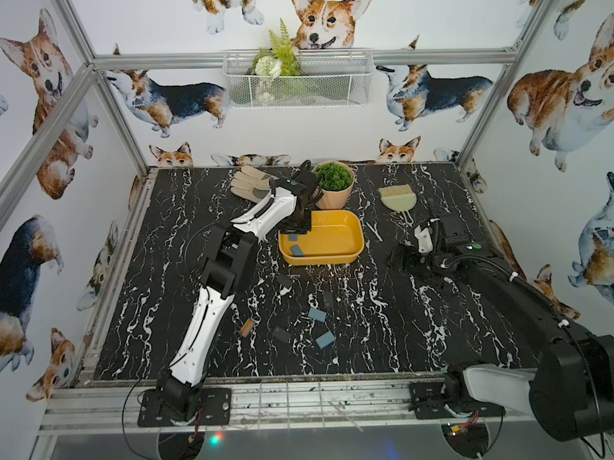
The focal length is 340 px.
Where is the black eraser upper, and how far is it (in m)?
(282, 278), 0.960 m
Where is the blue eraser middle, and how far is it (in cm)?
(316, 314), 89.1 cm
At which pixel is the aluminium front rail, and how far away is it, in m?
(102, 408), 0.764 m
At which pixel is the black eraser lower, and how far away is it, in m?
(279, 333), 0.856 m
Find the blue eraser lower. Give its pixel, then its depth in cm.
(327, 338), 84.9 cm
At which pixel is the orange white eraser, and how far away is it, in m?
(247, 326), 0.865 m
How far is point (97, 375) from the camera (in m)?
0.803
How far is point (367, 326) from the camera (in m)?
0.873
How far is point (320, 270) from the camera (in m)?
0.974
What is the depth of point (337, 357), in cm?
82.4
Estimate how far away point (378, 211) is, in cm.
111.4
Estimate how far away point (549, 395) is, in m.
0.436
